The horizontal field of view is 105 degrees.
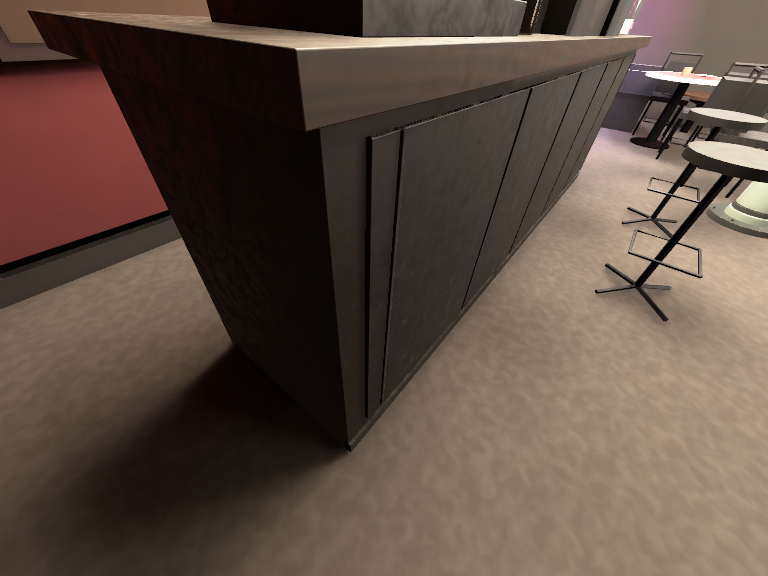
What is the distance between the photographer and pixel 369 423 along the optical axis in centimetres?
101.4

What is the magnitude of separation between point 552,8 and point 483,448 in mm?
1522

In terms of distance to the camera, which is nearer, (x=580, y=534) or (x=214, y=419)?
(x=580, y=534)

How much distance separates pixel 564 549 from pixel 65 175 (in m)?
2.350

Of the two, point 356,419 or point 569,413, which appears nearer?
point 356,419

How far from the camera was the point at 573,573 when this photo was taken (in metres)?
0.801

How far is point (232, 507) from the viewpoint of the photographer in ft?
2.868

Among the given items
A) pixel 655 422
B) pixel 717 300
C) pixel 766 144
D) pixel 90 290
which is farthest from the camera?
pixel 766 144

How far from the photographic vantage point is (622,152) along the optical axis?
3.590m

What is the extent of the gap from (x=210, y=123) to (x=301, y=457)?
0.960m

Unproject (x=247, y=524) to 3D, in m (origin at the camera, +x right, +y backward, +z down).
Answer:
(-0.387, -0.847, 0.670)

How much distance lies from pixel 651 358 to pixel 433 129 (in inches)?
59.49

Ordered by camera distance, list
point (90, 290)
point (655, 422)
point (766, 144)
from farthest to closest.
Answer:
point (766, 144), point (90, 290), point (655, 422)

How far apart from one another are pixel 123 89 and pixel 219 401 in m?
0.967

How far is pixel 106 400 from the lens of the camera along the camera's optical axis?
3.579 ft

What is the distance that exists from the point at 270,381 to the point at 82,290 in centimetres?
116.5

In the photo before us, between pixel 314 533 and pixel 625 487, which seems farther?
pixel 625 487

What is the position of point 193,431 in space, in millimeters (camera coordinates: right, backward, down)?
(-653, -1025, 492)

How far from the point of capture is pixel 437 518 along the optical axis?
876 millimetres

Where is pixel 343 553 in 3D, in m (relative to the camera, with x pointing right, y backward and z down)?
(-0.110, -0.810, 0.720)

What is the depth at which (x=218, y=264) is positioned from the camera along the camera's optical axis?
84.8 cm

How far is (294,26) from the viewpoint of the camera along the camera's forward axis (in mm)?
432

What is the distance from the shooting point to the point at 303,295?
59.6cm
